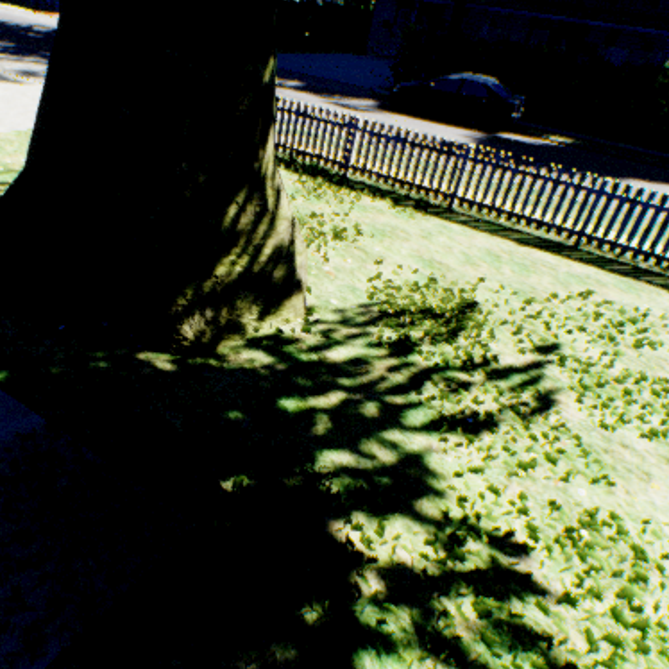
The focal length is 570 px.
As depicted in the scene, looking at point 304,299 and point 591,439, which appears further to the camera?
point 304,299

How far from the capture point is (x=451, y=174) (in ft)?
40.8

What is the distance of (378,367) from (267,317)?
4.58 feet

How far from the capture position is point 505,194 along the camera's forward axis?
12136 millimetres

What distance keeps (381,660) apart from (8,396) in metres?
3.71

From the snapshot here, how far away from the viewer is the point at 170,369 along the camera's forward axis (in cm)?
565

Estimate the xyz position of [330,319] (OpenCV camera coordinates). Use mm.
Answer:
(-102, -188, 7288)

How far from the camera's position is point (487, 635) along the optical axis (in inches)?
154

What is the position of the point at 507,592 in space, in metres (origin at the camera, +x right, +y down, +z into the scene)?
(1.17, 1.82, 4.24)

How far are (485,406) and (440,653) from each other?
300 centimetres

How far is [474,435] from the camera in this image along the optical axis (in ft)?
19.2

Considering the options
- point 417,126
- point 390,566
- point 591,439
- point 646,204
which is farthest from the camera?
point 417,126

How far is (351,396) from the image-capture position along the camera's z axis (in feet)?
19.5

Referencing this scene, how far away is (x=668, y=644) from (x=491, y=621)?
1.23 meters

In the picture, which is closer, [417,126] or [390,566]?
[390,566]

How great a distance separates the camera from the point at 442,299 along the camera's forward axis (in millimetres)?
8385

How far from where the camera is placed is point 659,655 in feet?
13.5

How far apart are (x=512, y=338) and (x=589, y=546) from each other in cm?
342

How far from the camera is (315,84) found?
2630 centimetres

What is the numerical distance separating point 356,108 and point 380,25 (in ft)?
94.8

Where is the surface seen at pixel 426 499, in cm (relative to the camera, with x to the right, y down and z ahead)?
(73, 137, 491)

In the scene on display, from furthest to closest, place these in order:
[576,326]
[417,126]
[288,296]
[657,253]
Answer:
1. [417,126]
2. [657,253]
3. [576,326]
4. [288,296]
